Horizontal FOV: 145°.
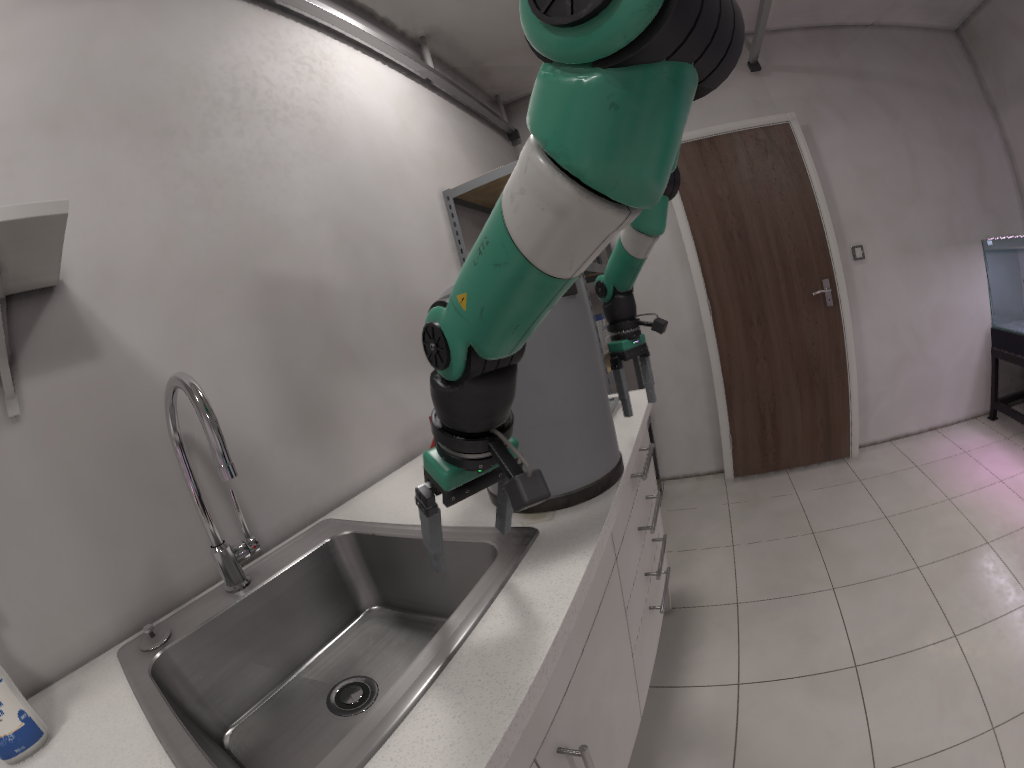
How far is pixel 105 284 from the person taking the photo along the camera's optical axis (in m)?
0.428

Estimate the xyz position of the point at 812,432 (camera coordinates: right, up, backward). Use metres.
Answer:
(1.765, -0.285, -1.917)

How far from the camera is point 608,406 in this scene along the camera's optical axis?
65.0 cm

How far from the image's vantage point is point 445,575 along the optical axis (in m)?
0.607

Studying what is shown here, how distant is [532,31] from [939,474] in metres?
2.588

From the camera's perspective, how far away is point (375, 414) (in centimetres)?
101.2

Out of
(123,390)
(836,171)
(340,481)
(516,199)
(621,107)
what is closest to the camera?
(621,107)

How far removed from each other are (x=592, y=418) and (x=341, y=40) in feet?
5.035

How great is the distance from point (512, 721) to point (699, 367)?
7.571ft

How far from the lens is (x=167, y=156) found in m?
0.521

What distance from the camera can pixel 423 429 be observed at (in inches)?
46.30

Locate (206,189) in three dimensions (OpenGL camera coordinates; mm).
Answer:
(-647, 412, -617)

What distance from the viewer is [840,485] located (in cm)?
163.9

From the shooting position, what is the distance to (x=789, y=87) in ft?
5.083

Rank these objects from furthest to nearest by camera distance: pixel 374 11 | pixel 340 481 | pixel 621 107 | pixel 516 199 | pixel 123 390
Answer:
1. pixel 374 11
2. pixel 340 481
3. pixel 123 390
4. pixel 516 199
5. pixel 621 107

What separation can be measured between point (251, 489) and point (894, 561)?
211.9cm

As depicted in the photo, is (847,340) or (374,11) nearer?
(374,11)

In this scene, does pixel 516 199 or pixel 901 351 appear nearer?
pixel 516 199

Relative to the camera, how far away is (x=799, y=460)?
6.498 feet

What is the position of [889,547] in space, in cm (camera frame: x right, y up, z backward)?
(157.6, -68.2, -106.8)

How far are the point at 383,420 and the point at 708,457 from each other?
6.789ft

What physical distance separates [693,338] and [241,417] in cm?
224.1

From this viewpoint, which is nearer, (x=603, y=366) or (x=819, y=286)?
(x=603, y=366)
